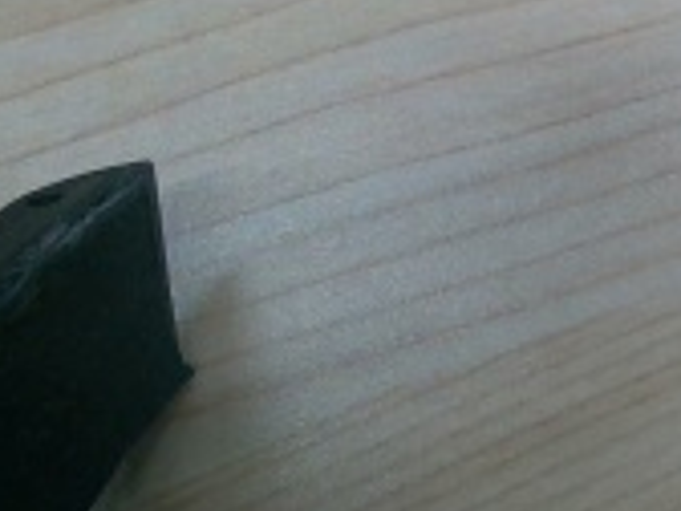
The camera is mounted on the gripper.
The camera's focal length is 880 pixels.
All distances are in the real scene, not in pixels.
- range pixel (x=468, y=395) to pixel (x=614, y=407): 0.6 inches.
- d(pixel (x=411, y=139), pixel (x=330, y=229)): 0.6 inches.
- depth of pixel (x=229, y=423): 4.0 inches.
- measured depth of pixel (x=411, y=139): 4.3 inches.
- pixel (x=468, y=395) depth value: 3.8 inches.
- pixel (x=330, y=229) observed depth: 4.2 inches.
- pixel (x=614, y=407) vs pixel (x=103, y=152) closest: Pixel (x=614, y=407).
